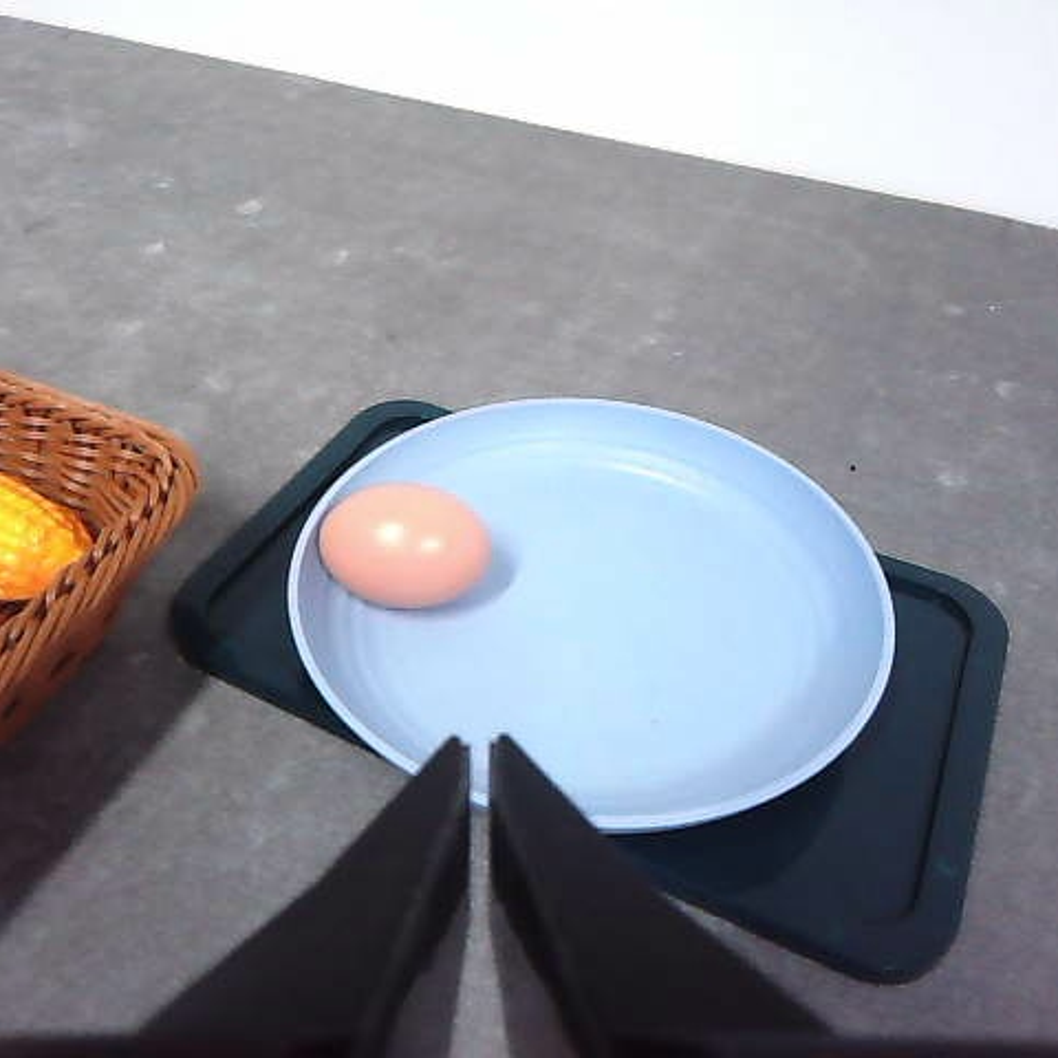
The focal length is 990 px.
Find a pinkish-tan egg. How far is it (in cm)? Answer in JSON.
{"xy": [404, 545], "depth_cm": 32.9}
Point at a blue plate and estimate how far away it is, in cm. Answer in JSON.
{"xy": [673, 629], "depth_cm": 34.9}
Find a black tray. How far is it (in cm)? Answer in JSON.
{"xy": [845, 869], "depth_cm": 29.0}
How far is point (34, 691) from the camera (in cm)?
30.6
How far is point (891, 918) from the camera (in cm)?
27.9
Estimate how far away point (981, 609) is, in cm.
36.3
